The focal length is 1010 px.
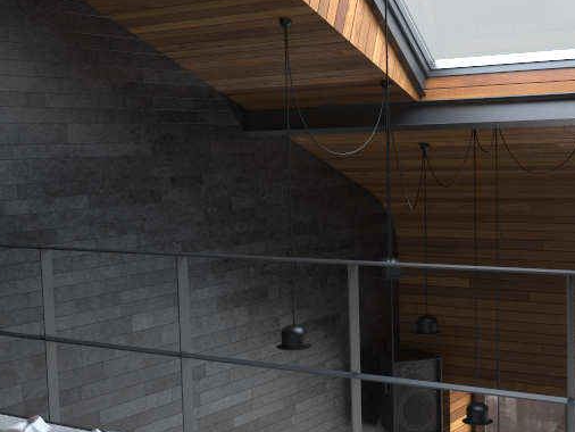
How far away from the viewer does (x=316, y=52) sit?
612 cm

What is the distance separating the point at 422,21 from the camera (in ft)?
20.7

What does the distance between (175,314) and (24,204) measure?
147cm

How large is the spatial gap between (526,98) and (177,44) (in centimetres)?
220

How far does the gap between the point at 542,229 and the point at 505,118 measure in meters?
2.38

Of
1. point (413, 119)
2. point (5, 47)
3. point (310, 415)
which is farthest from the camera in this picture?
point (310, 415)

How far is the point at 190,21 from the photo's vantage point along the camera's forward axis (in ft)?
19.8

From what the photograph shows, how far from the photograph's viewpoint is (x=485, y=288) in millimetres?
8746

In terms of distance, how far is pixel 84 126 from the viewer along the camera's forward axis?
6049mm

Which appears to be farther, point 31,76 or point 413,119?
point 413,119

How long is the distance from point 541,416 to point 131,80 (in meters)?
4.99

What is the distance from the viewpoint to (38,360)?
18.9 ft

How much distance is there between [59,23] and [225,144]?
1.65 meters

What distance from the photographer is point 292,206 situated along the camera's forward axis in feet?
25.7

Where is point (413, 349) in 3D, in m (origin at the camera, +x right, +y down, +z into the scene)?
(1.12, 1.19, 8.95)

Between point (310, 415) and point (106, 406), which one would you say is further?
point (310, 415)

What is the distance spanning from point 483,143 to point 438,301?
2.32 metres

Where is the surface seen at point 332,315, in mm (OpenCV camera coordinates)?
(373, 825, 8326)

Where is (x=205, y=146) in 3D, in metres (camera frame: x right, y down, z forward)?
(-0.57, -0.48, 6.96)

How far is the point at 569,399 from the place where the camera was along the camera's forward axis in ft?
11.9

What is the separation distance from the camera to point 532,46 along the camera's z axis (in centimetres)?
614

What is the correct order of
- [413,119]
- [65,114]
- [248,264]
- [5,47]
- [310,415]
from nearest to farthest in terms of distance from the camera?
[5,47] < [65,114] < [413,119] < [248,264] < [310,415]

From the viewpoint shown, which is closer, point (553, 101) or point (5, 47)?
point (5, 47)
